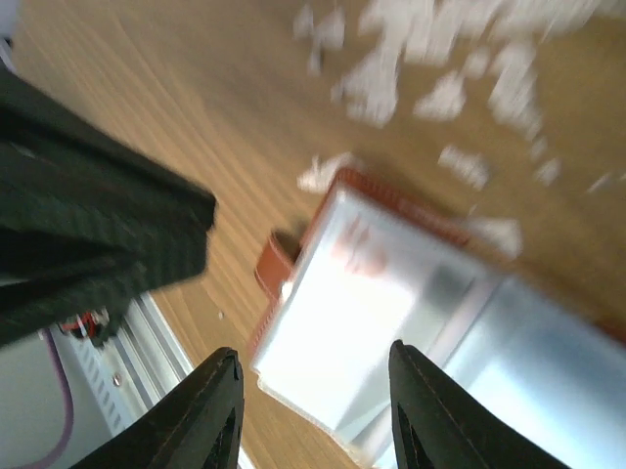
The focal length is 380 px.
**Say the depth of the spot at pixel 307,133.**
Around 7.0 inches.

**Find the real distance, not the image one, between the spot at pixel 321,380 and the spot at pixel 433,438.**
Around 3.6 inches.

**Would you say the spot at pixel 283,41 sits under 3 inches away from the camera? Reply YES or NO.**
NO.

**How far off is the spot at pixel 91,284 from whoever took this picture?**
Around 3.5 inches.

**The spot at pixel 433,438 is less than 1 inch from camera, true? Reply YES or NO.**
NO.

